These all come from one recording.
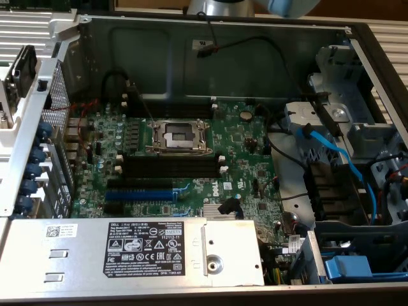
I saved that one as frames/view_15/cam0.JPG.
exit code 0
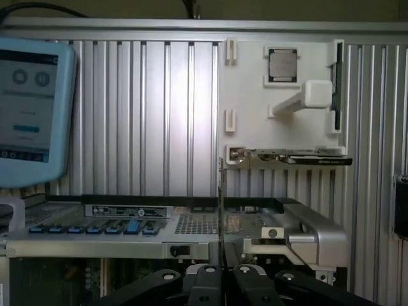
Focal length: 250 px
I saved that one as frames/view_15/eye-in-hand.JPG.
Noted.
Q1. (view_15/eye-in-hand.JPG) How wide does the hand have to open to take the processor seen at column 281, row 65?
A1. ~44 millimeters

